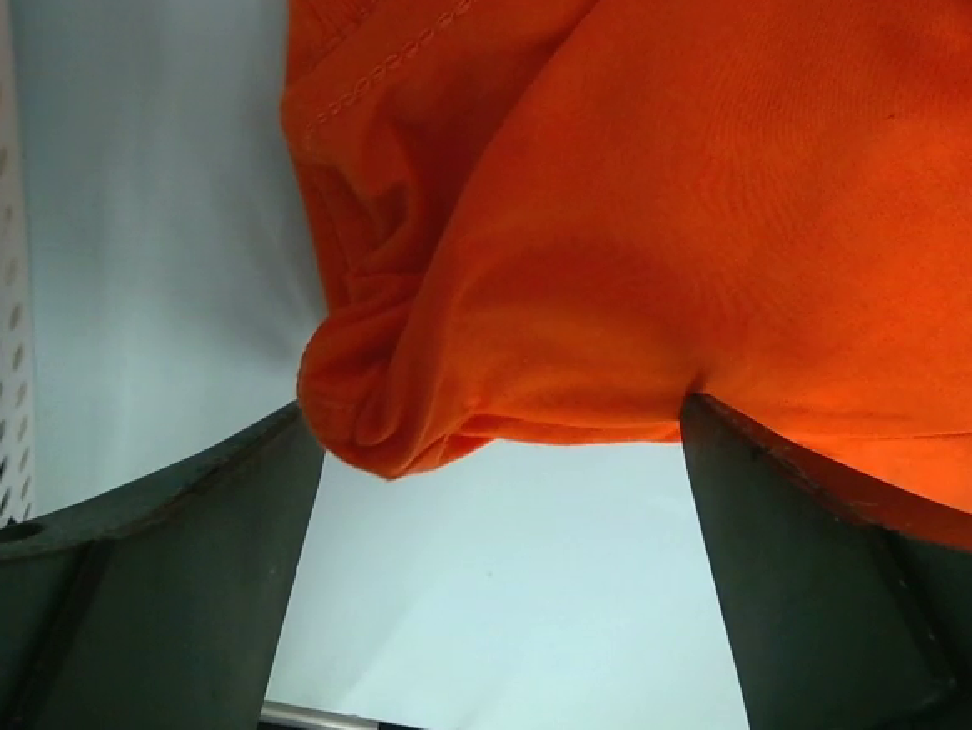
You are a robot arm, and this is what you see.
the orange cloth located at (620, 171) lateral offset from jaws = Right: 2.3 centimeters
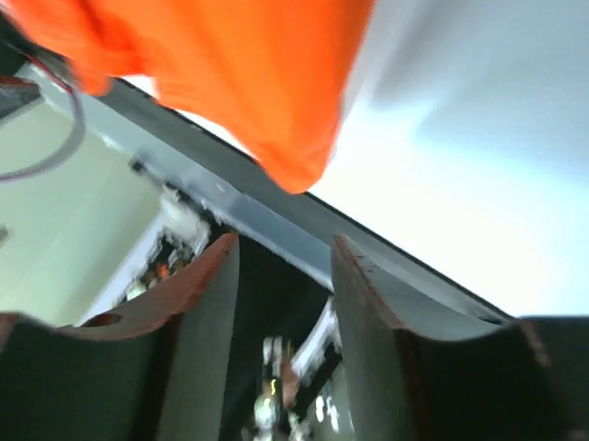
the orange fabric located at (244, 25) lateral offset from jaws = Left: 1.3 centimeters
